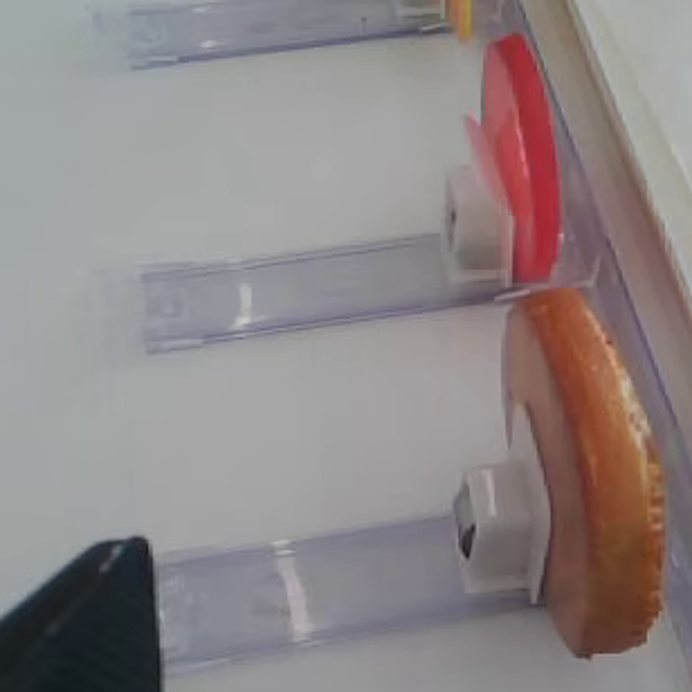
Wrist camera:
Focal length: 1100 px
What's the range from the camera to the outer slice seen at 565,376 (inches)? ~10.3 in
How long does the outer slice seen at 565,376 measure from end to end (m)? ~0.089 m
